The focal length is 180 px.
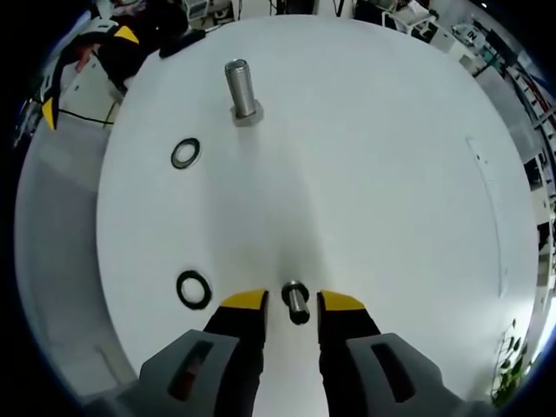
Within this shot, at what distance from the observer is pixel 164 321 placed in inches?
4.82

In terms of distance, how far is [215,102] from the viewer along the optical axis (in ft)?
0.567

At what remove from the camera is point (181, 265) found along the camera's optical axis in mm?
135

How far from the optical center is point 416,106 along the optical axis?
18.0 centimetres

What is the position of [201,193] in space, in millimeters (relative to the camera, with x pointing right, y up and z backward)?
(-72, 17, -149)

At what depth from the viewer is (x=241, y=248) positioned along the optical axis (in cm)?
13.9

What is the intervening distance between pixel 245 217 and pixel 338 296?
0.091 m

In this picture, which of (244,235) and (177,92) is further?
(177,92)

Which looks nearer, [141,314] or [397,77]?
[141,314]

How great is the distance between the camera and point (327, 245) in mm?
139

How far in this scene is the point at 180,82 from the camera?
0.614 ft

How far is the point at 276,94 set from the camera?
0.175 m

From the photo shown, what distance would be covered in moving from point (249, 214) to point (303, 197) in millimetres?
45

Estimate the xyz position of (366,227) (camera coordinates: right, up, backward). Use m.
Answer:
(0.068, -0.012, -0.142)

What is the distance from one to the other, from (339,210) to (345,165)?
43mm

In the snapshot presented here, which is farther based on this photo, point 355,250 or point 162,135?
point 162,135

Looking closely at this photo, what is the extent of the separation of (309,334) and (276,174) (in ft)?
0.445

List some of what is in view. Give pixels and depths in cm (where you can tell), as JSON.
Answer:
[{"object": "large upright bolt", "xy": [241, 89], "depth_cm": 12.4}, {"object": "small upright bolt", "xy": [295, 302]}]
